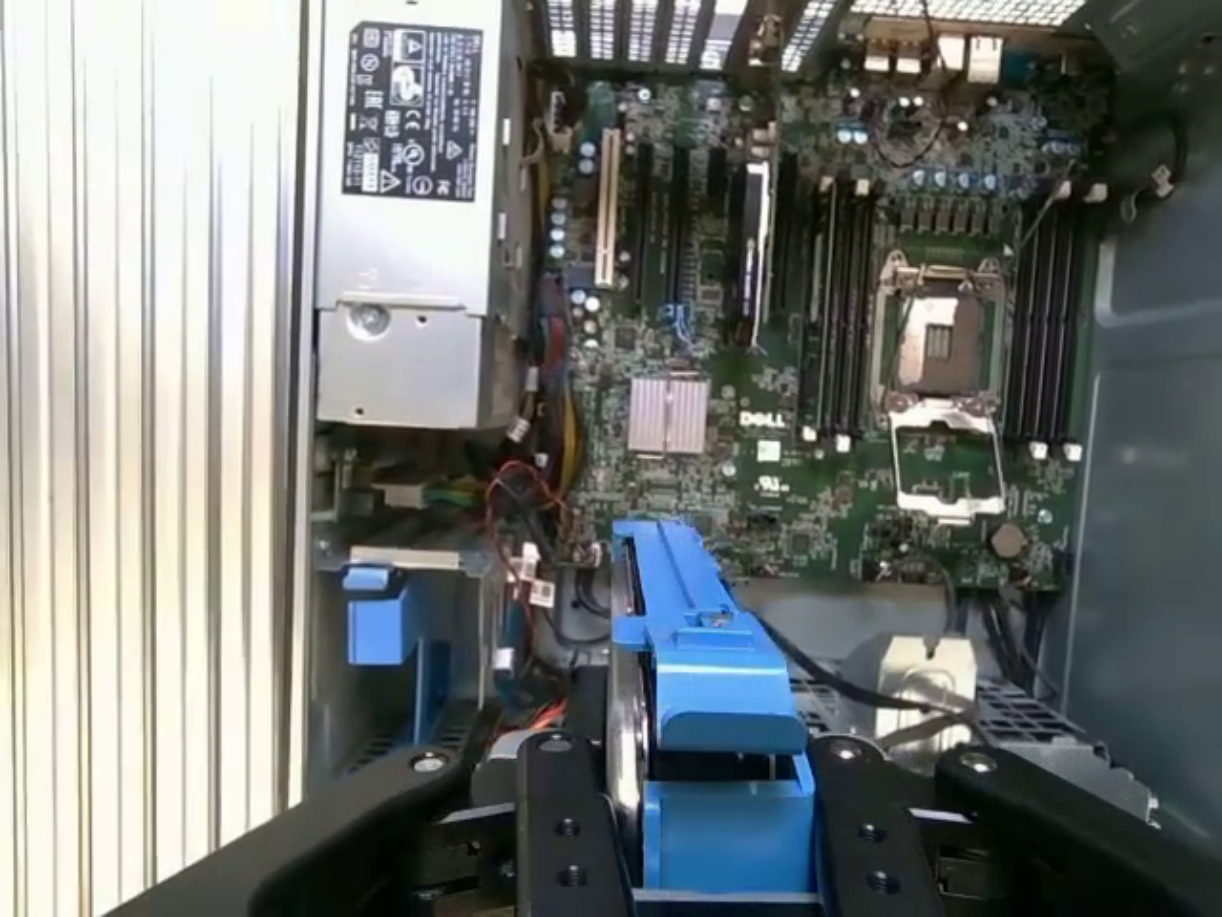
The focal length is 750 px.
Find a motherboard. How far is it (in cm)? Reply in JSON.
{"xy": [825, 281], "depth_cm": 42.9}
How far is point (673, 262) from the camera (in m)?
0.42
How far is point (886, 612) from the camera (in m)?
0.46
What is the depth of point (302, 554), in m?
0.29
